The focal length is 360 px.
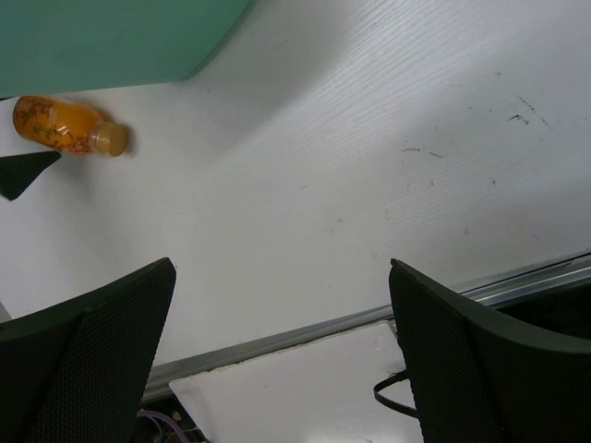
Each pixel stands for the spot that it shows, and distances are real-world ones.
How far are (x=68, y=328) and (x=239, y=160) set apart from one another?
0.341 meters

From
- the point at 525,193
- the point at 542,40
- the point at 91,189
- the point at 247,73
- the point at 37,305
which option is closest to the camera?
the point at 542,40

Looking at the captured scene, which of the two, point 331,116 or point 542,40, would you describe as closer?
point 542,40

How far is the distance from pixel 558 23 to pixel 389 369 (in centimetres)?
36.2

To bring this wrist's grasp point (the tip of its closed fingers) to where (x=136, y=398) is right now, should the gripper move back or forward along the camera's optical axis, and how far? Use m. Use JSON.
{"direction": "back", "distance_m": 0.032}

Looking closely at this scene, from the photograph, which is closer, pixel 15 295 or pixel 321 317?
pixel 321 317

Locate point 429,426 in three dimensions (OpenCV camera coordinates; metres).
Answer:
(0.040, 0.059, 0.106)

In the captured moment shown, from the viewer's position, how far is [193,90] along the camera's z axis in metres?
0.401

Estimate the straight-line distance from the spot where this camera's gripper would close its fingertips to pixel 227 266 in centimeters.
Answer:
33.2

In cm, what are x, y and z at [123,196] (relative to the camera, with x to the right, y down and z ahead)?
(-24.0, -4.3, 50.1)

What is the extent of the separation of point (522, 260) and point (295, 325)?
26.2 centimetres

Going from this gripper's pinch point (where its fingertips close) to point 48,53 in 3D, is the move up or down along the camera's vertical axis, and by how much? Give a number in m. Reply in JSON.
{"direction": "up", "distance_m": 0.125}

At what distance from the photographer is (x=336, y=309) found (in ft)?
1.398

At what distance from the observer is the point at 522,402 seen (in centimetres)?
6.3

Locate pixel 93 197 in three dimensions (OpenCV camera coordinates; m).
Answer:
(-0.296, -0.044, 0.525)

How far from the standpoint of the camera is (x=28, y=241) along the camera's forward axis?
634 millimetres

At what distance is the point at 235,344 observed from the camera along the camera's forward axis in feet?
1.695

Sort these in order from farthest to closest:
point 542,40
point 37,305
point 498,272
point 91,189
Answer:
point 37,305
point 91,189
point 498,272
point 542,40

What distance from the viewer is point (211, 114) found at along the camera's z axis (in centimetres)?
40.2

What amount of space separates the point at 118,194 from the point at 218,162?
0.181m

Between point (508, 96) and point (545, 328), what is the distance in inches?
8.37

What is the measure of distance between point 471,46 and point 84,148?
1.420 feet

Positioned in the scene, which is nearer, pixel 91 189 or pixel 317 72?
pixel 317 72

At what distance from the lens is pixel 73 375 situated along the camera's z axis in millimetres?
84

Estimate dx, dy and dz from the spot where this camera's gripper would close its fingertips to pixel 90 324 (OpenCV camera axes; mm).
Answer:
(-45, 8, -59)

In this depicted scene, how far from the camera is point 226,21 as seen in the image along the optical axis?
333 millimetres

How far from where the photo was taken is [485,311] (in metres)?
0.094
